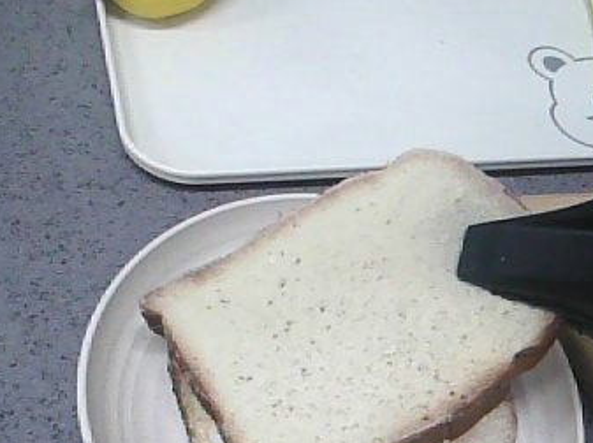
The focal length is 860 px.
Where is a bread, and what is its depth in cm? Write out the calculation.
Pixel: (336, 350)
Edge pixels: (303, 208), (438, 442)
Apparent size = sqrt((438 - 303)**2 + (442 - 208)**2) = 270 px
Real size ~ 10.6 cm
Depth = focal length * real size / apparent size = 860 * 10.6 / 270 = 33.8 cm
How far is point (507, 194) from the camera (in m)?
0.34
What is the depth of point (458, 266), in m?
0.32
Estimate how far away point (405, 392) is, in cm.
30.0
